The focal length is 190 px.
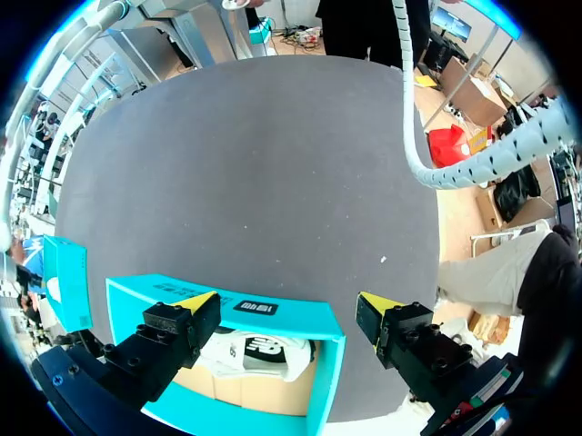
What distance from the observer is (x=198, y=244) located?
1.123 ft

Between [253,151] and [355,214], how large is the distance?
23.2cm

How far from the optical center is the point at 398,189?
0.329 metres

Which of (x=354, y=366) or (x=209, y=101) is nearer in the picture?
(x=354, y=366)

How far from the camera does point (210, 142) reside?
1.238 feet

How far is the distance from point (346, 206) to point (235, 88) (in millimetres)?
409

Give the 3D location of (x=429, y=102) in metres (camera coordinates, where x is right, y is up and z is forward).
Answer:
(1.312, 1.125, 1.163)

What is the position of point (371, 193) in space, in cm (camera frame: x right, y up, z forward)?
(15.3, 5.5, 33.2)

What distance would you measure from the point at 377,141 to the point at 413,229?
19.4 cm

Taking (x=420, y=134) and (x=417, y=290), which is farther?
(x=420, y=134)

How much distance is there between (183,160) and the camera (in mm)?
377

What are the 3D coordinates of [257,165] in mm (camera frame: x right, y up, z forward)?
(-61, 110, 357)

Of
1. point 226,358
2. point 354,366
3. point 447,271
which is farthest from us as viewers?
point 447,271

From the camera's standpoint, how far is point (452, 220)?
99.8cm

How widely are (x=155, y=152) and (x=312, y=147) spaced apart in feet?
1.321

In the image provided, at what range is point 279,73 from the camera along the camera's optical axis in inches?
15.72

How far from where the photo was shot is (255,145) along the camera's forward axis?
1.198 feet

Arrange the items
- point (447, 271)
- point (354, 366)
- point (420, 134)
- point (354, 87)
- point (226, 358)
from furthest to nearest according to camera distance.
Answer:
1. point (447, 271)
2. point (354, 87)
3. point (420, 134)
4. point (354, 366)
5. point (226, 358)

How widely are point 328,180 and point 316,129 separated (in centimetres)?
11.7

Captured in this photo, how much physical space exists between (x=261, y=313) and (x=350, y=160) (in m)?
0.307

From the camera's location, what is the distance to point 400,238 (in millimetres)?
315

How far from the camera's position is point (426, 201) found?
32.1 centimetres

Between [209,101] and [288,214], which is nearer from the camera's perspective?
[288,214]
